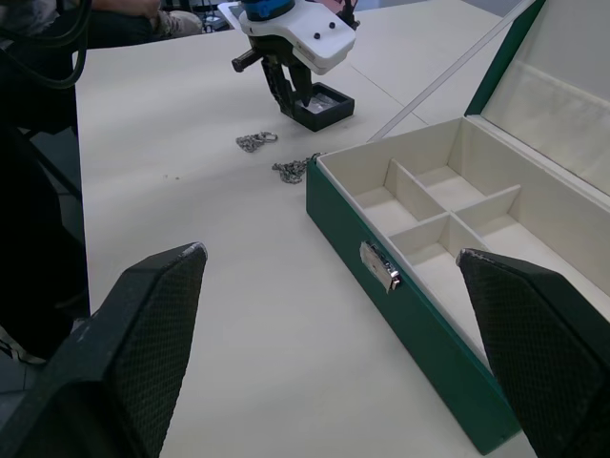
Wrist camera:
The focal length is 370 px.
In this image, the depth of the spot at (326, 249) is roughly 31.4 cm.
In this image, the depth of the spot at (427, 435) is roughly 21.3 cm.
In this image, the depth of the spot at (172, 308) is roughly 7.6 cm.
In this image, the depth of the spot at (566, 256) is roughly 29.6 cm.
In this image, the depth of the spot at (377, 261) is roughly 23.8 cm.
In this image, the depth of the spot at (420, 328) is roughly 22.7 cm.
